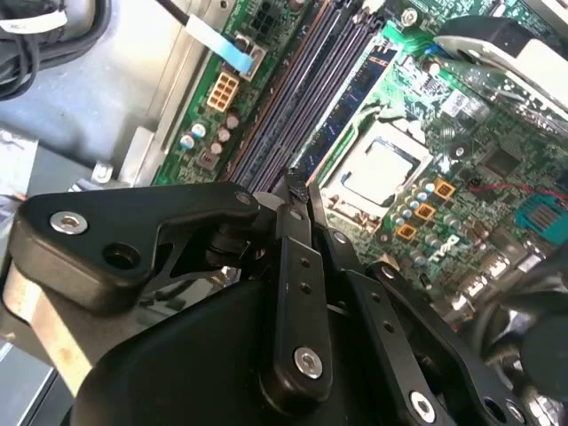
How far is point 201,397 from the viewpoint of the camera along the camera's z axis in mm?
56

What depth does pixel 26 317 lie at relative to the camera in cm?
7.0

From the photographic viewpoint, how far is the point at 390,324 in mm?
84

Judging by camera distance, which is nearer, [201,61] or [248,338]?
[248,338]

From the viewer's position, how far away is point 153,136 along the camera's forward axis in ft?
0.690

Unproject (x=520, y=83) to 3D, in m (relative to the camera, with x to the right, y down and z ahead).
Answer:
(0.089, -0.048, 0.130)

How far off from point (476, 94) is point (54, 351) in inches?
8.94

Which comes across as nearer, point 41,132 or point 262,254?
point 262,254

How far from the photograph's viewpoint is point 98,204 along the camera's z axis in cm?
7.8

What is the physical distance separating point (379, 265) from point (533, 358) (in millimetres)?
136

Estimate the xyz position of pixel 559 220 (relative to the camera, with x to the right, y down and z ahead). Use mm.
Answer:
(173, 5, 217)

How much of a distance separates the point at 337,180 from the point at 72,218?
0.170m

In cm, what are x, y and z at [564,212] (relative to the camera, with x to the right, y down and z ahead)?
(17.6, 0.0, 21.7)

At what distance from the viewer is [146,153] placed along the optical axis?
218 millimetres

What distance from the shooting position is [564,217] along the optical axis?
21.6 centimetres

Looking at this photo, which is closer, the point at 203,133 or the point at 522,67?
the point at 522,67

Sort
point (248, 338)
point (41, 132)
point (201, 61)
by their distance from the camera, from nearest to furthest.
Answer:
point (248, 338) → point (201, 61) → point (41, 132)

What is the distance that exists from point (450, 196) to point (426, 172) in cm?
2.8

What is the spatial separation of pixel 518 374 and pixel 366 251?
0.367 ft

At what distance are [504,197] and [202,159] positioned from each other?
202 mm

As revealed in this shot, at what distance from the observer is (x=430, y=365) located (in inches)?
3.65

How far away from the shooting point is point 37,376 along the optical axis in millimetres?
302

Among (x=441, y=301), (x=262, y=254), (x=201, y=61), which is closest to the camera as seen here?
(x=262, y=254)
